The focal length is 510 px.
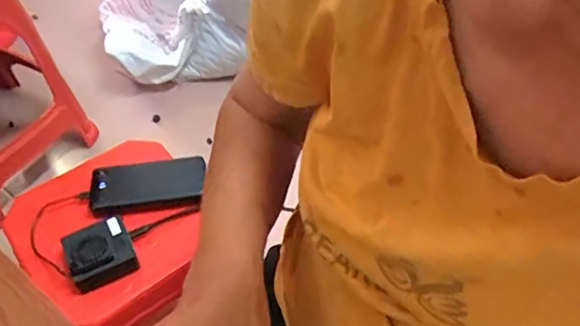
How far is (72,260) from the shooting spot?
1.983ft

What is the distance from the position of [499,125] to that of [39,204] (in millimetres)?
646

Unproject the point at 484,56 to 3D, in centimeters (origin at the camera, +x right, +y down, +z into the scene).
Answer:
(8.2, -4.5, 21.6)

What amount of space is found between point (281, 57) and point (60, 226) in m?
0.49

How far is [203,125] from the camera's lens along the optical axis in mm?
1190

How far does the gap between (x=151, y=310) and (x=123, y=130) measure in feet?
1.95

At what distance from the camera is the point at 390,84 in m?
0.26

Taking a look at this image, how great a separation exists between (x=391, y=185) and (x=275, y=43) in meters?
0.11

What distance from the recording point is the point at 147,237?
668 millimetres

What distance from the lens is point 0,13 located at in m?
0.85

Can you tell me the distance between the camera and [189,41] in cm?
121.5

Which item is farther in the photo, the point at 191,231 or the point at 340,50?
the point at 191,231

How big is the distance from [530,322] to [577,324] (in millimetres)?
20

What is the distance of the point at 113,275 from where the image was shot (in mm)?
631

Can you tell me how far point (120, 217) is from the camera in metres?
0.67

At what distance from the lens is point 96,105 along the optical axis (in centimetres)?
123.0

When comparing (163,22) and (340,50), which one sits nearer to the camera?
(340,50)

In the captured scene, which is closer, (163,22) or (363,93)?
(363,93)

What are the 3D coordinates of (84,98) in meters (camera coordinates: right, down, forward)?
(-0.484, -0.150, 1.206)

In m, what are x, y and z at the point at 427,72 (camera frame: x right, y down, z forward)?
(0.066, -0.043, 0.247)

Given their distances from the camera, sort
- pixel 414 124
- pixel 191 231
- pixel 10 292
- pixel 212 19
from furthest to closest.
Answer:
pixel 212 19
pixel 191 231
pixel 10 292
pixel 414 124

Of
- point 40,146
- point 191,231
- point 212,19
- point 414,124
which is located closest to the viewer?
point 414,124

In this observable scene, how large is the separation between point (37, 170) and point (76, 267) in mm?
536
